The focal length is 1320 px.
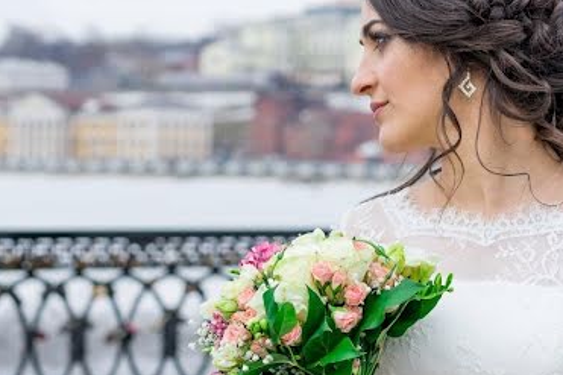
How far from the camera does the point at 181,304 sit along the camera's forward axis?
606 centimetres

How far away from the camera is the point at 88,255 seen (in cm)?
592

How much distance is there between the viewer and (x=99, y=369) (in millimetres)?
8577

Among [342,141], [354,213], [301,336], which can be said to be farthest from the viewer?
[342,141]

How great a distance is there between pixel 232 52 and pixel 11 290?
101 ft

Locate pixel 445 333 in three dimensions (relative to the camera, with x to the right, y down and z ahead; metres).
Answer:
(0.22, 0.20, 1.80)

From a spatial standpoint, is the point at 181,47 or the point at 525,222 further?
the point at 181,47

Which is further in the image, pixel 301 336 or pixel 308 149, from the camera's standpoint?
pixel 308 149

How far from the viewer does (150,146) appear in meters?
32.5

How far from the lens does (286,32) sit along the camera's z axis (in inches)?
1287

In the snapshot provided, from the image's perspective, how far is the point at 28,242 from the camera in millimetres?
5735

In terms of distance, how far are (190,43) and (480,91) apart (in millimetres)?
36811

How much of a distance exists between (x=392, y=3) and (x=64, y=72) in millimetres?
33879

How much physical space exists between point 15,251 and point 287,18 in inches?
1116

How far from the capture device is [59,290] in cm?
587

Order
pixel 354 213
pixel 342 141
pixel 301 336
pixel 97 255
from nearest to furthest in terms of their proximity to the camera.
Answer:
1. pixel 301 336
2. pixel 354 213
3. pixel 97 255
4. pixel 342 141

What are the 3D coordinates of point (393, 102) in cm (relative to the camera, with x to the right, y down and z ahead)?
(16, -12, 186)

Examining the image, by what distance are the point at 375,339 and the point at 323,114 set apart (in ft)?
102

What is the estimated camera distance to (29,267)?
5719 millimetres

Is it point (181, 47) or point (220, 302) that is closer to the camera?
point (220, 302)

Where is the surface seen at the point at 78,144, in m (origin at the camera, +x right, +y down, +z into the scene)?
(-5.11, -1.07, 32.89)

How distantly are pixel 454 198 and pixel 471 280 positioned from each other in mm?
162

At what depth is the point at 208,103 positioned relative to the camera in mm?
34967
